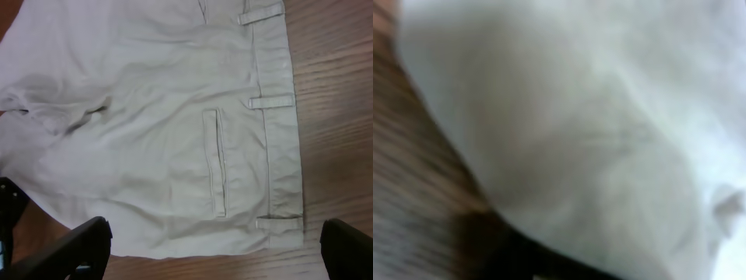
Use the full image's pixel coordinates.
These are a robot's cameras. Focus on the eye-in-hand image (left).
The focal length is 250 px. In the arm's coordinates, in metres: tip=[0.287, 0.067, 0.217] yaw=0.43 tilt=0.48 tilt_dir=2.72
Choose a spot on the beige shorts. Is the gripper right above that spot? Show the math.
Beige shorts: at (163, 116)
Where the gripper would land: (276, 154)
Error right in the image ~ -0.159 m
Error up in the image ~ 0.045 m
Image right, in the arm's axes = (cos(yaw), sin(yaw)) = (cos(0.43), sin(0.43)) = (0.909, 0.417)
Image up, in the arm's axes = (-sin(yaw), cos(yaw)) = (-0.417, 0.909)
Move = error right * image right + error up * image up = -0.159 * (0.909, 0.417) + 0.045 * (-0.417, 0.909) = (-0.163, -0.025) m
New position = tip + move = (0.287, 0.067) + (-0.163, -0.025) = (0.124, 0.042) m
Distance to move = sqrt((-0.163)**2 + (-0.025)**2) = 0.165 m
Lined up (within 0.02 m)? 0.165 >= 0.02, so no
